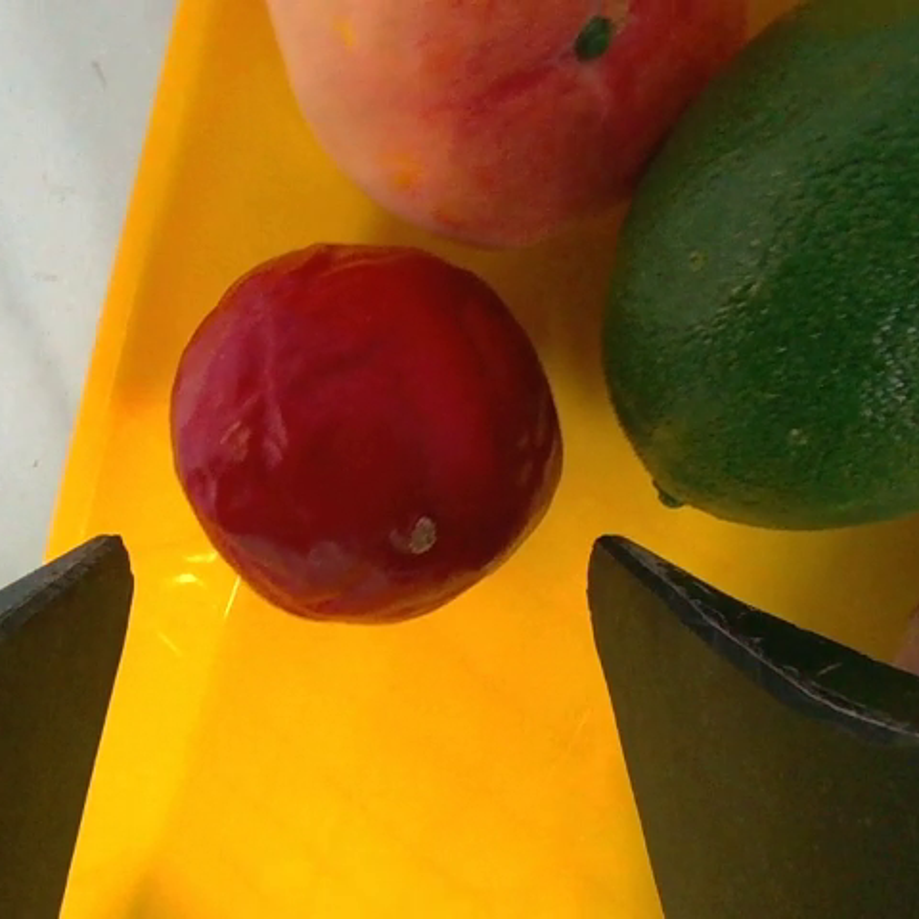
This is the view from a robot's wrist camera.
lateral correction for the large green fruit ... right by 0.063m
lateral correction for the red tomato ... right by 0.001m
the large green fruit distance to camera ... 0.097m
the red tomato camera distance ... 0.130m
